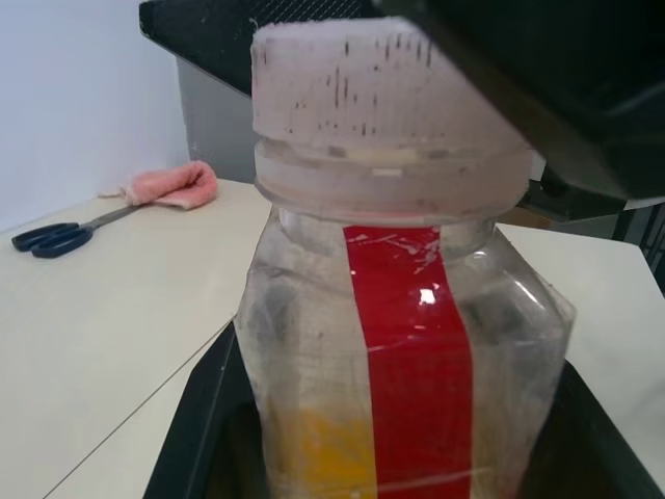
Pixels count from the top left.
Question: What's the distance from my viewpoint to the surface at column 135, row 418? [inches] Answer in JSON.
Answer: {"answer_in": 11}

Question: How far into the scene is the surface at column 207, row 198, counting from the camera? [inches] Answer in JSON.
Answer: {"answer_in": 26}

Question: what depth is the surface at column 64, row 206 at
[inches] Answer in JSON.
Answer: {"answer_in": 25}

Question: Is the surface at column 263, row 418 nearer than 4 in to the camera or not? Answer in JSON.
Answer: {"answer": true}

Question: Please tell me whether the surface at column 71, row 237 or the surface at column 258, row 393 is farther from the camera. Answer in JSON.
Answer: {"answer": "surface at column 71, row 237"}

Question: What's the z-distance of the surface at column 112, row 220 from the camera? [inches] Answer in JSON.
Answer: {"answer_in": 23}

